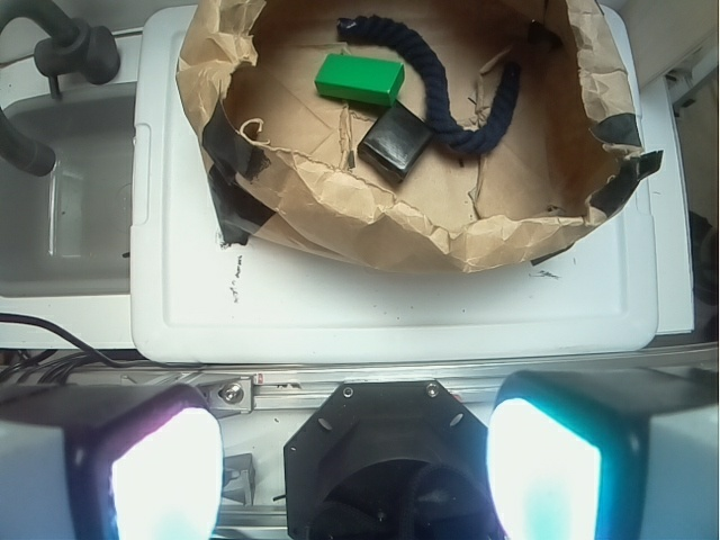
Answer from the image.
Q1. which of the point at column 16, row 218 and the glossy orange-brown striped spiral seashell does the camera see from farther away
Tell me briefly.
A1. I can't spot any glossy orange-brown striped spiral seashell.

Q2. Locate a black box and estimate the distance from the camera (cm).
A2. column 396, row 145, 27 centimetres

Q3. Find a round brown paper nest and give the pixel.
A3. column 371, row 231

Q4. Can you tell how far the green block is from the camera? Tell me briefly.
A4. That's 27 centimetres.

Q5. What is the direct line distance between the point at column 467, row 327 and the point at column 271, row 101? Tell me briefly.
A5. Around 23 centimetres, point to point.

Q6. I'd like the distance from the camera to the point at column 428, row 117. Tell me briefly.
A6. 28 centimetres from the camera.

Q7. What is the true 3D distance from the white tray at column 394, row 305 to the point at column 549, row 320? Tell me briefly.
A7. That's roughly 12 centimetres.

